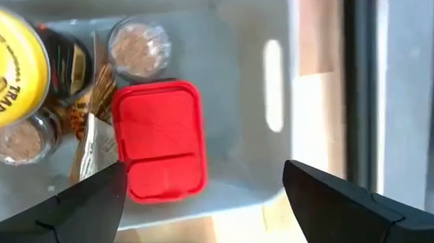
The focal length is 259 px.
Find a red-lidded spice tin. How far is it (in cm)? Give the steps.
Pixel: (159, 140)
Edge pixels: (153, 83), (167, 201)
Span in the image = √((167 − 153)² + (201 − 83)²) = 119 px
Real span ≈ 6.6 cm
Distance = focal length × real span ÷ span in the image = 259 × 6.6 ÷ 119 = 14.4 cm
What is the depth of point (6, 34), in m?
0.095
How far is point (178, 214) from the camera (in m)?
0.245
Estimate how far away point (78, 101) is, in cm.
17.7
